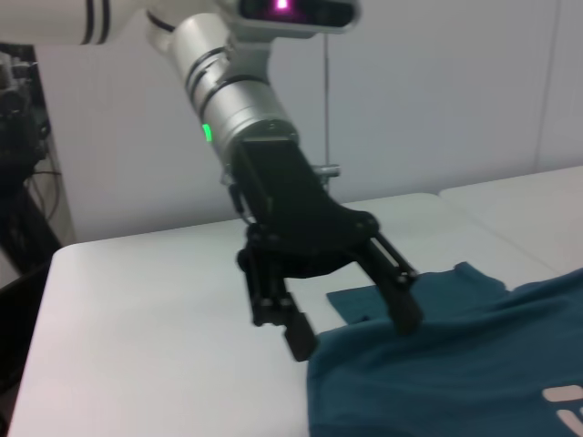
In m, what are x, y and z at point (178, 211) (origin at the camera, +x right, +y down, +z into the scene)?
(-0.187, -0.014, 0.879)

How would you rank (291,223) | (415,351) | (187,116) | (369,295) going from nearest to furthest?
(291,223) < (415,351) < (369,295) < (187,116)

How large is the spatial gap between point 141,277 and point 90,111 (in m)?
0.26

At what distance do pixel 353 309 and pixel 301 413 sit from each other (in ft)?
0.53

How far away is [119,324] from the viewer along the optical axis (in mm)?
612

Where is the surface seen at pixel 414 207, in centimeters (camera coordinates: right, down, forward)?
(18.7, -2.1, 88.3)

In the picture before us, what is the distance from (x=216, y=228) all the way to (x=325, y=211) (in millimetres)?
515

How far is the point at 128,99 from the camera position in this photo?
795mm

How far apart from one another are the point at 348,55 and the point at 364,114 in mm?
97

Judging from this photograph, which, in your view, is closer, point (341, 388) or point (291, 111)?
point (341, 388)

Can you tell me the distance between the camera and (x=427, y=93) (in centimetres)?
90.8

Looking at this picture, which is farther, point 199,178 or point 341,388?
point 199,178

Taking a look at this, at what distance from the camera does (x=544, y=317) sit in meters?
0.57

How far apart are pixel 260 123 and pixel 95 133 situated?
50.1cm

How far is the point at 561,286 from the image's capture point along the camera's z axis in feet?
2.06

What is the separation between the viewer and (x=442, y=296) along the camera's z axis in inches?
24.52

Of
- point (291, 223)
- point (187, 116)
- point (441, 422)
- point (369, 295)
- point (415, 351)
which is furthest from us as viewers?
point (187, 116)

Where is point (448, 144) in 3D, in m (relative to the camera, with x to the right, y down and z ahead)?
(0.262, -0.132, 0.956)

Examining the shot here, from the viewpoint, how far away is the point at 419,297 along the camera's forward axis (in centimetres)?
62.4

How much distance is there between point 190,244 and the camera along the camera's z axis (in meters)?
0.80

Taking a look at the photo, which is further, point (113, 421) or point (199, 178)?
point (199, 178)

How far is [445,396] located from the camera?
472 millimetres

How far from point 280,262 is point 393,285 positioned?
73 mm
